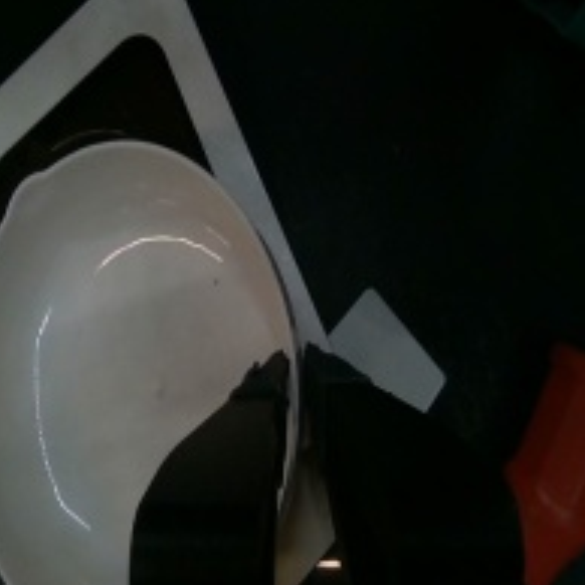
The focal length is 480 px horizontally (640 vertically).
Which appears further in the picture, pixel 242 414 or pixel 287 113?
pixel 287 113

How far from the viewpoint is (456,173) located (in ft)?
0.603

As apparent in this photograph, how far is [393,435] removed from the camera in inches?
3.56

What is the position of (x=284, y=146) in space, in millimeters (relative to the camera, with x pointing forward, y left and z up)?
(197, 3, 45)

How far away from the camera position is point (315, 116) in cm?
19.6

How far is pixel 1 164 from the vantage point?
0.193 metres

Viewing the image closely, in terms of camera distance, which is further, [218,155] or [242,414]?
[218,155]

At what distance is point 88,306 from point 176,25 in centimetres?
8.6

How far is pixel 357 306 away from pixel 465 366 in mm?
43

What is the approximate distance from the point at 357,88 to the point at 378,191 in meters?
0.033

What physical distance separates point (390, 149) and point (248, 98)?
0.062 m

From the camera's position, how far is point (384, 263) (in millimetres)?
185

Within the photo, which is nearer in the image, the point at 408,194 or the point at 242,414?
the point at 242,414

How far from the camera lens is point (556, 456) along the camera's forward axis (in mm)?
153

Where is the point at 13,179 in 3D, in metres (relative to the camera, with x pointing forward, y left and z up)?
(0.193, 0.116, 0.035)

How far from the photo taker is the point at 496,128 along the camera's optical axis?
0.183 m

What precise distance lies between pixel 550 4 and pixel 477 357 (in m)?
0.091

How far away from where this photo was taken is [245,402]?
0.353ft

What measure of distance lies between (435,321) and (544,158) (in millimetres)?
60

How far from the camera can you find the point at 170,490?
7.6 cm

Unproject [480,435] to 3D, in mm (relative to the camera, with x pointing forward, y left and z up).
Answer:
(173, -69, -39)
